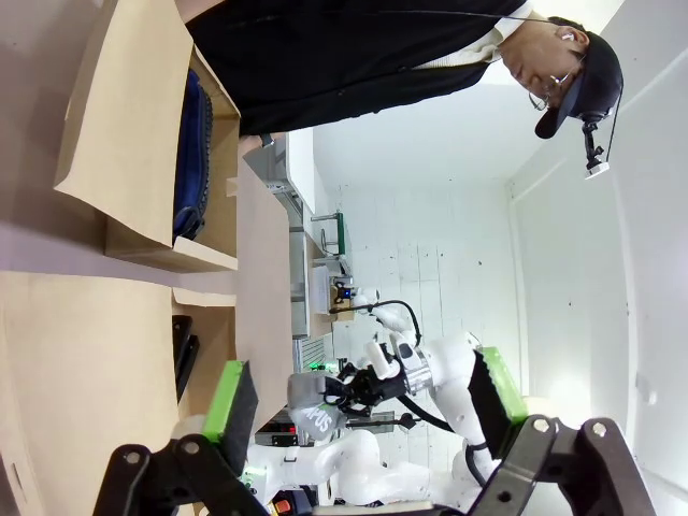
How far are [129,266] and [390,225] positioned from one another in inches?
138.66

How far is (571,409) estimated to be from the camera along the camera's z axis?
2.41 meters

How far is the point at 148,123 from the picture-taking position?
0.24 m

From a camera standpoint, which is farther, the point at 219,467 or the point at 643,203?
the point at 643,203

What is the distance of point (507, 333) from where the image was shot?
135.76 inches

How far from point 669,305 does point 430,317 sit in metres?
2.31

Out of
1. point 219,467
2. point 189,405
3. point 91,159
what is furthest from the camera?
point 189,405

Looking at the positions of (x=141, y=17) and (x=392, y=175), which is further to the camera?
(x=392, y=175)

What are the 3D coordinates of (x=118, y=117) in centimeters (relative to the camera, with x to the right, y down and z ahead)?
(-13.6, -8.9, 19.8)

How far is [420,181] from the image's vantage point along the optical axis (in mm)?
3754

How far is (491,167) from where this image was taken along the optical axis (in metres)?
3.40

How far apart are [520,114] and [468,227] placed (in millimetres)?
1354

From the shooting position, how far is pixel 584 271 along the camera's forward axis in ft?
7.62

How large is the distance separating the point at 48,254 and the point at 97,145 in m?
0.16

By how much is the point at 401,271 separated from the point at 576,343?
70.57 inches

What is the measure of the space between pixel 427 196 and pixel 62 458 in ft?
12.67

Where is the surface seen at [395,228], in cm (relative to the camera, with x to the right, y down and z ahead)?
(50.4, -34.8, 380.8)

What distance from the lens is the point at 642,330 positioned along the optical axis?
1.67m

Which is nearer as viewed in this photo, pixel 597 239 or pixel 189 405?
pixel 189 405

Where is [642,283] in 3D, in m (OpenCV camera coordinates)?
(1.618, 0.106, 1.676)

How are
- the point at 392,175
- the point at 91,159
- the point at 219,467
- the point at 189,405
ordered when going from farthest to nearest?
the point at 392,175, the point at 189,405, the point at 91,159, the point at 219,467

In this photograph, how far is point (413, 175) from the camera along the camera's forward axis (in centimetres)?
366.9

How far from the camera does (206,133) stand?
1.335ft
